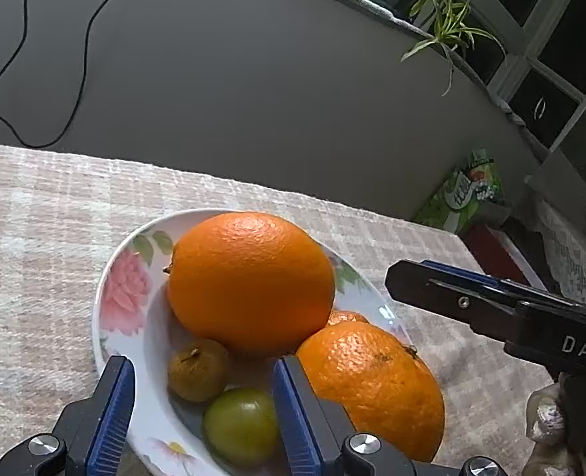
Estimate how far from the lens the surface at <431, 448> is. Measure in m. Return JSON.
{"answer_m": 0.134}

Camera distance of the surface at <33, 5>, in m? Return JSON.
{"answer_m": 0.346}

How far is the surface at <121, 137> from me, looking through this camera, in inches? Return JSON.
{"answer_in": 21.7}

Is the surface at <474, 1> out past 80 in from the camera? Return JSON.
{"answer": false}

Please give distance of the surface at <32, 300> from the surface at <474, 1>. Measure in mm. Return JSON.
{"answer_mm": 1933}

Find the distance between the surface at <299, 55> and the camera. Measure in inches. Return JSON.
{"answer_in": 22.6}

